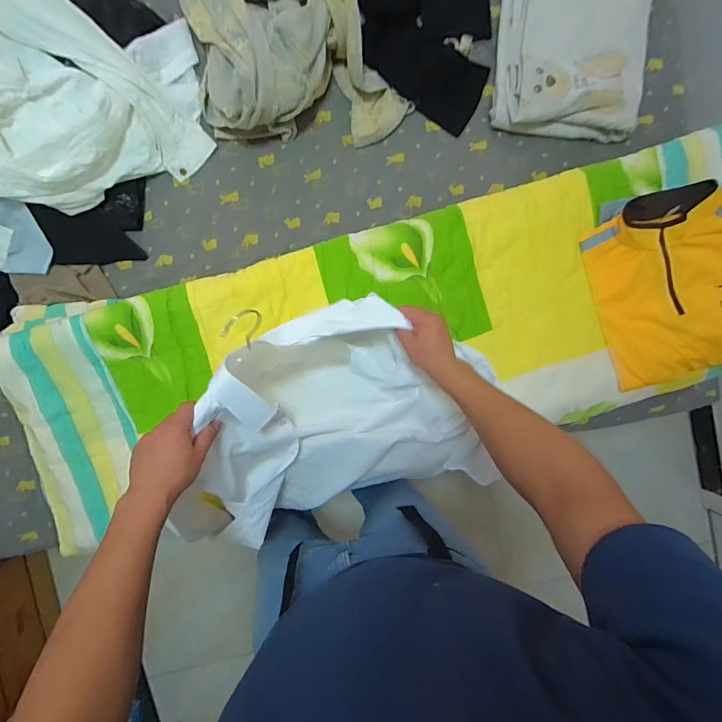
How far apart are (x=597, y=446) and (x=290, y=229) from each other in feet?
6.00

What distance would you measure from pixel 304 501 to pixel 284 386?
0.24m

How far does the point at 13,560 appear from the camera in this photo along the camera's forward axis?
132.5 cm

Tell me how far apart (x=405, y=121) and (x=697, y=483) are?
1794 millimetres

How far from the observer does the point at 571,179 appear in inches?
32.26

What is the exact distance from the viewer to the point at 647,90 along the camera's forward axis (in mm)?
944

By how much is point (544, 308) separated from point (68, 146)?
95.8cm

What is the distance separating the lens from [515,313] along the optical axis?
2.744ft

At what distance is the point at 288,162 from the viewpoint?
0.88 meters

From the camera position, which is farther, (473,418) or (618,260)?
(618,260)

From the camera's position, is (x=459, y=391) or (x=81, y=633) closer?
(x=81, y=633)

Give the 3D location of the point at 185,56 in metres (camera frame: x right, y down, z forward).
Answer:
(-0.372, -0.648, 0.854)

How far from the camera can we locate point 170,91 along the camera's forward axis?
81.6cm

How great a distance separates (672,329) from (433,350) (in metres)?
0.60

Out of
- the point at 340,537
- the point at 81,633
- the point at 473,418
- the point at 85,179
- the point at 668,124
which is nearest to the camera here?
the point at 81,633

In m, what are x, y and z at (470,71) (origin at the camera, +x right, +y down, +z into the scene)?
(0.236, -0.624, 0.868)

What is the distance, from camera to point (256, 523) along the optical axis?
755 mm

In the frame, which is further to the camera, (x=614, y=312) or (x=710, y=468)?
(x=710, y=468)

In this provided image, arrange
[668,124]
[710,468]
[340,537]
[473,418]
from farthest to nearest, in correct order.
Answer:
[710,468], [340,537], [668,124], [473,418]

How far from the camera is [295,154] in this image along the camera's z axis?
2.885 ft

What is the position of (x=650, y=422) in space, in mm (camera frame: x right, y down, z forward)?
(1241, 264, 1725)

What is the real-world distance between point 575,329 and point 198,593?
1.73 m

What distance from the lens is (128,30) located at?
0.80m
